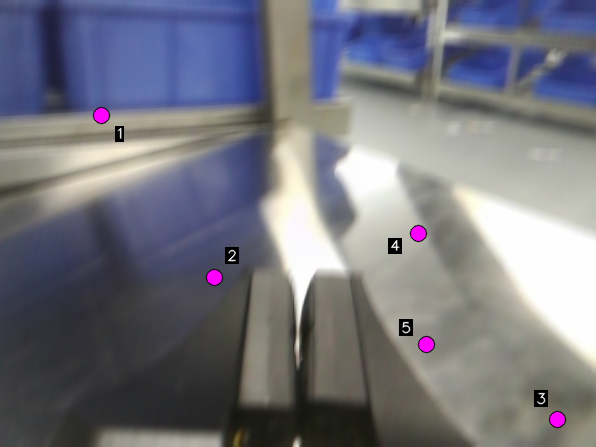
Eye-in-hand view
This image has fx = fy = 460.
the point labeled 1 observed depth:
24 inches
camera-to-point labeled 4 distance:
16 inches
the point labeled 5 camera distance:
11 inches
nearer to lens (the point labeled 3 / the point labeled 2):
The point labeled 3
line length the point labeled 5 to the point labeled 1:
20 inches
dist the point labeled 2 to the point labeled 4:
7 inches
